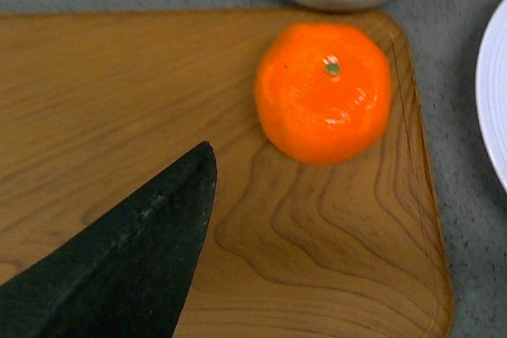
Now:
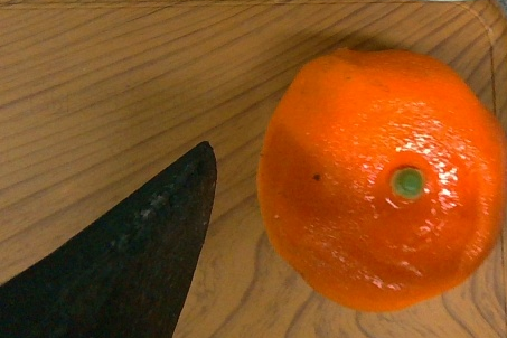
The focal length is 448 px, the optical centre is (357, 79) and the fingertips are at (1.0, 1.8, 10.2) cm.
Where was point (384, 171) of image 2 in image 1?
[320, 63]
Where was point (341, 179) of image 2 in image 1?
[298, 68]
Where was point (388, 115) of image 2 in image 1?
[323, 41]
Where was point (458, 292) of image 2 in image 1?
[385, 191]
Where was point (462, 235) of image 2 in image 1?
[366, 99]
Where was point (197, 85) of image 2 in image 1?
[215, 67]
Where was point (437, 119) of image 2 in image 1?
[349, 45]
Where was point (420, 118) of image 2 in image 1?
[339, 43]
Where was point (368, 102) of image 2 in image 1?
[312, 36]
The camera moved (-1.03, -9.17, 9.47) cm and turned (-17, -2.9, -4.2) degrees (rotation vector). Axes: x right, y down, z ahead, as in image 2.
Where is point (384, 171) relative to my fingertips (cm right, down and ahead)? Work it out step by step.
Match in image 1: (320, 63)
Lens distortion: small
With the camera's turn undone = (320, 63) rotated by (17, 2.9, 4.2) degrees = (348, -77)
Shift in y = -77 − 171 = -248 px
Pixels from centre = -77 − 79 = -156 px
Depth = (focal length × move down − pixels from centre × move ahead) / shift = (448 × (-9.17) − (-156) × 9.47) / (-248) = (-4108.16 − (-1477.32)) / (-248) = -2630.84 / (-248) = 10.6 cm
Right of the camera = (x − centre x) × depth / focal length = (384 − 357) × 10.6 / 448 = 0.6 cm
Down from the camera = (y − centre y) × depth / focal length = (171 − 79) × 10.6 / 448 = 2.2 cm
Offset = (right, down, depth) − fingertips = (0.6, 2.2, 10.6) − (1.0, 1.8, 10.2) = (-0.4, 0.4, 0.4) cm
Between the fingers? yes
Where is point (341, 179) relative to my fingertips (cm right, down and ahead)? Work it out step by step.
Match in image 1: (298, 68)
Lens distortion: small
With the camera's turn undone = (298, 68) rotated by (17, 2.9, 4.2) degrees = (325, -73)
Shift in y = -73 − 179 = -252 px
Pixels from centre = -73 − 79 = -152 px
Depth = (focal length × move down − pixels from centre × move ahead) / shift = (448 × (-9.17) − (-152) × 9.47) / (-252) = (-4108.16 − (-1439.44)) / (-252) = -2668.72 / (-252) = 10.6 cm
Right of the camera = (x − centre x) × depth / focal length = (341 − 357) × 10.6 / 448 = -0.4 cm
Down from the camera = (y − centre y) × depth / focal length = (179 − 79) × 10.6 / 448 = 2.4 cm
Offset = (right, down, depth) − fingertips = (-0.4, 2.4, 10.6) − (1.0, 1.8, 10.2) = (-1.4, 0.6, 0.4) cm
Between the fingers? yes
